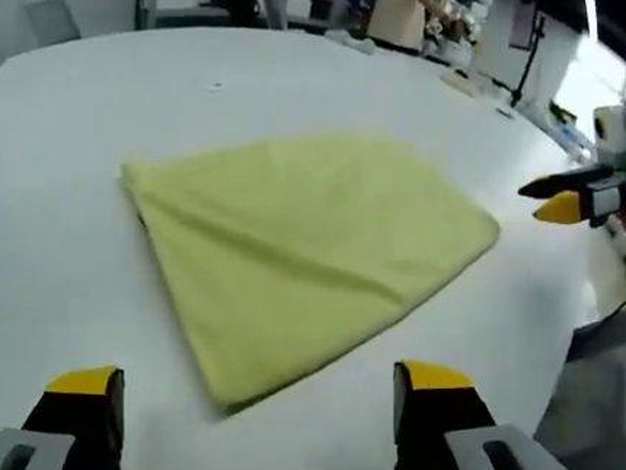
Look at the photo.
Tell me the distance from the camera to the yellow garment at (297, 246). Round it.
9 inches.
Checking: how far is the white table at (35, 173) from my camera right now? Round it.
8 inches.
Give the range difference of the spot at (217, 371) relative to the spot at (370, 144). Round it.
-10 inches.
